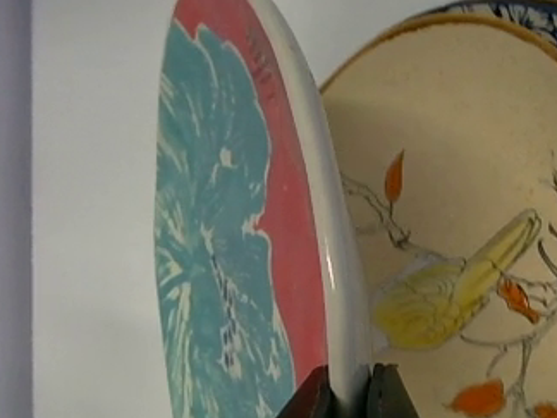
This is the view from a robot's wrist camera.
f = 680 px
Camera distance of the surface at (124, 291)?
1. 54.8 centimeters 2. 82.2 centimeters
1

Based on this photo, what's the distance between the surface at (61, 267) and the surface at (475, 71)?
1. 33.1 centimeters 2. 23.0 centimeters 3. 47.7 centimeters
3

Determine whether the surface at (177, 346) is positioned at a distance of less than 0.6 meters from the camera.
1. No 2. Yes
2

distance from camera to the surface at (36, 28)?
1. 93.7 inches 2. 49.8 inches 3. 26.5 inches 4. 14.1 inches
3

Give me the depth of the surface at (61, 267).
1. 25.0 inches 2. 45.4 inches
1

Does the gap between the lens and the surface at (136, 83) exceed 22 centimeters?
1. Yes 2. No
1

